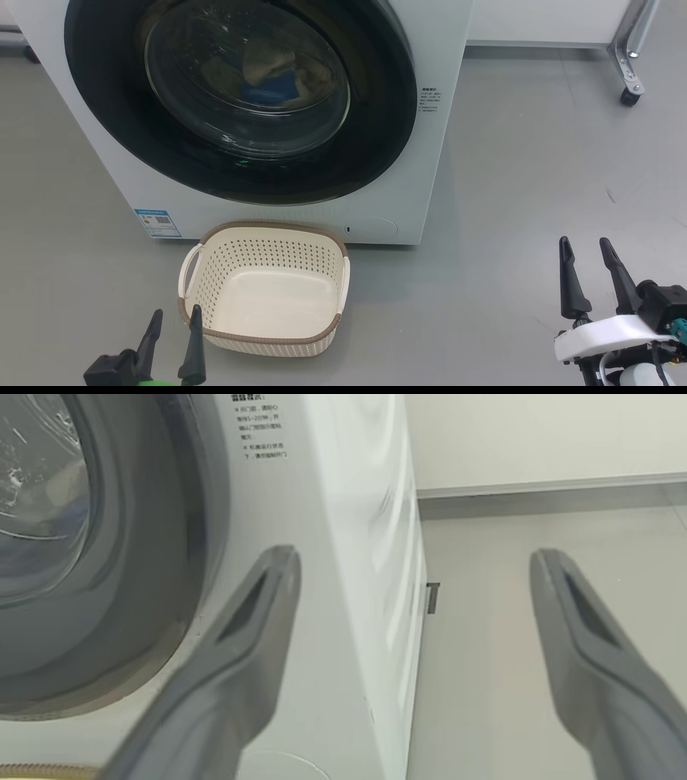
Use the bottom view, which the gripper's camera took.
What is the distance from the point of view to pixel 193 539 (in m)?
0.39

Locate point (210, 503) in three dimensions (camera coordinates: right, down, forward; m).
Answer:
(-0.085, -0.055, 0.384)

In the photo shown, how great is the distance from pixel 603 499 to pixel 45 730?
3.294ft

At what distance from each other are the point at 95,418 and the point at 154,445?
0.153 feet

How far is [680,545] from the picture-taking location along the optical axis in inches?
37.41

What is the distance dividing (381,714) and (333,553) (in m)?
0.19

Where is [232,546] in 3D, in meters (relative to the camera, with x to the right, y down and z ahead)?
(-0.080, -0.031, 0.435)

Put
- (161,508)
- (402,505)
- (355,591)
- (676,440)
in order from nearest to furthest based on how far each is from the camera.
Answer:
(161,508)
(355,591)
(402,505)
(676,440)

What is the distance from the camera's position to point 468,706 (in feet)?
2.46

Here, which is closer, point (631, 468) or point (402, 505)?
point (402, 505)

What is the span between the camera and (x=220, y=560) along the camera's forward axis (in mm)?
433

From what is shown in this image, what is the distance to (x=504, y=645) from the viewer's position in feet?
2.73

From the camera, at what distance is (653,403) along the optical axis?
3.002 feet

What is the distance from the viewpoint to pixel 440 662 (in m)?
0.82

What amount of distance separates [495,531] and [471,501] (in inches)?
5.04

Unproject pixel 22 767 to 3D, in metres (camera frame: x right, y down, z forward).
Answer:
(-0.299, 0.168, 0.582)

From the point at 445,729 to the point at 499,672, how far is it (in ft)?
0.41

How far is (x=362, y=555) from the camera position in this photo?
1.615 ft

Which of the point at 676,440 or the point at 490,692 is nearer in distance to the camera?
the point at 490,692

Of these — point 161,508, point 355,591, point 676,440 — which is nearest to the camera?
point 161,508

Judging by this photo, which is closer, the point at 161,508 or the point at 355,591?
the point at 161,508

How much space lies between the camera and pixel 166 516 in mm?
392

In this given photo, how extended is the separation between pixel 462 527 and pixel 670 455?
385 mm
